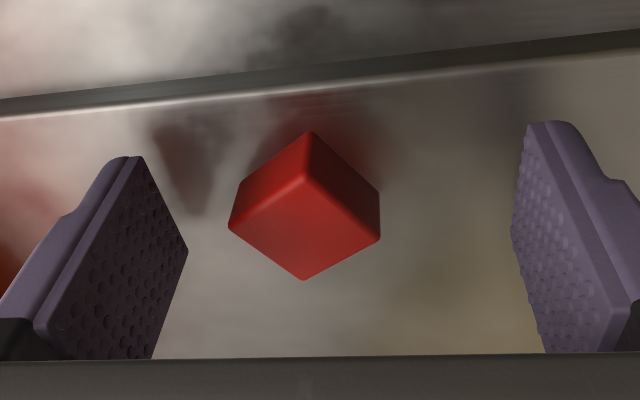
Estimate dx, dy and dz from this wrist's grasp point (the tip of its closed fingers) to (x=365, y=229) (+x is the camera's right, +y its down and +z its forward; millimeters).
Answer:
(8, 9, -7)

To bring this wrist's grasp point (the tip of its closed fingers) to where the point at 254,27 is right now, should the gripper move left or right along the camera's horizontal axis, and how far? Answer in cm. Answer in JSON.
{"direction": "left", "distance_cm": 2.0}

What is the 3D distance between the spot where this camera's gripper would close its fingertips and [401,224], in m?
0.030

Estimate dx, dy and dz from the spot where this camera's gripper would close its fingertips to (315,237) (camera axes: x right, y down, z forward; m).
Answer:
(-0.005, 0.011, -0.004)

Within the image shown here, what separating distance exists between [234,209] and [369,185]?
0.125 feet

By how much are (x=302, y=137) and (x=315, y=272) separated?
0.038 metres

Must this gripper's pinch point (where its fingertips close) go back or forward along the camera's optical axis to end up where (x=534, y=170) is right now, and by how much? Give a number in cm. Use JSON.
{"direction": "back", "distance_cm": 2.3}

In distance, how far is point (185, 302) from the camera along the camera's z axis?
0.187m

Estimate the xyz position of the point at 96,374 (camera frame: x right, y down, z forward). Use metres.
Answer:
(-0.032, 0.025, 0.070)

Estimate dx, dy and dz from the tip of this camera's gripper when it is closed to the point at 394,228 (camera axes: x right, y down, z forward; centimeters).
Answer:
(2.0, 1.0, 2.0)

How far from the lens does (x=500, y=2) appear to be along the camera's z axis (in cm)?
11.3

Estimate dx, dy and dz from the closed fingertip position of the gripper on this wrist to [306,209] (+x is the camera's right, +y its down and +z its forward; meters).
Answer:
(-0.007, 0.003, -0.011)

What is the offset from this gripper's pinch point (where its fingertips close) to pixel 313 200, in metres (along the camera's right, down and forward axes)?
(-0.005, 0.001, -0.013)

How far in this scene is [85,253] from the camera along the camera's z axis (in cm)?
10.1

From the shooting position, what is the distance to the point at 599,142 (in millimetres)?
125

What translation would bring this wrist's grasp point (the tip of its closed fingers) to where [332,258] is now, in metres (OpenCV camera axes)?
(0.000, 0.017, 0.001)

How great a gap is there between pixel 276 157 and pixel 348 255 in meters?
0.033

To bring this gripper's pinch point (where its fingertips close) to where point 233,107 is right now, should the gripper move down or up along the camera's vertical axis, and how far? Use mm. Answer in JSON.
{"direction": "up", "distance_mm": 23}

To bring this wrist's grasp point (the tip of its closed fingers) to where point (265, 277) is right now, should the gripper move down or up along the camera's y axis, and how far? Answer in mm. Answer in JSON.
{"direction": "down", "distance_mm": 29}

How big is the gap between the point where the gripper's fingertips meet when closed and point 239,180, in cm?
3.0
